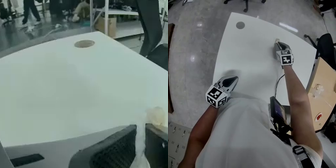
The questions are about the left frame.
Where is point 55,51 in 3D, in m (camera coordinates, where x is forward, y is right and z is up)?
(0.299, -0.078, 0.082)

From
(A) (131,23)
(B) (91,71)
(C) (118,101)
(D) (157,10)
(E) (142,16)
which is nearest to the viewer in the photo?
(C) (118,101)

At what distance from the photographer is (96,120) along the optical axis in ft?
0.435

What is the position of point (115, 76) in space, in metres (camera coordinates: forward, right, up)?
(0.185, 0.053, 0.013)

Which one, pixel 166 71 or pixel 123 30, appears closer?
pixel 166 71

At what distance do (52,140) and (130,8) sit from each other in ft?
8.231

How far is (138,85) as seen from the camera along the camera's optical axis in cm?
15.7

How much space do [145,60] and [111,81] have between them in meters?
0.101

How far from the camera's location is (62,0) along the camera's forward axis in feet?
8.847

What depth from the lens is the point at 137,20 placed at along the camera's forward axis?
2.818 metres

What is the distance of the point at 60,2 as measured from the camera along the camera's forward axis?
274.8 cm

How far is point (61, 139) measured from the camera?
0.127 metres

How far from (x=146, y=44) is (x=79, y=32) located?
1.860 metres

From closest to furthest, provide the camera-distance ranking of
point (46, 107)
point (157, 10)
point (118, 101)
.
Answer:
1. point (118, 101)
2. point (46, 107)
3. point (157, 10)

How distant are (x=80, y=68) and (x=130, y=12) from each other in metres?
2.241

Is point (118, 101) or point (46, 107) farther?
point (46, 107)

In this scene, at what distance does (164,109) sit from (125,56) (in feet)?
0.508

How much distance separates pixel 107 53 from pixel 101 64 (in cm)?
4.9

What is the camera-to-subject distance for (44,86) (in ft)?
0.660

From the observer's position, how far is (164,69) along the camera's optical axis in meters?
0.169

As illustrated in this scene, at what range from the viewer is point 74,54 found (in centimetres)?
26.9

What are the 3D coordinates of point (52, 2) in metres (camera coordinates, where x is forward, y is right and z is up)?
(2.844, -1.118, 2.189)
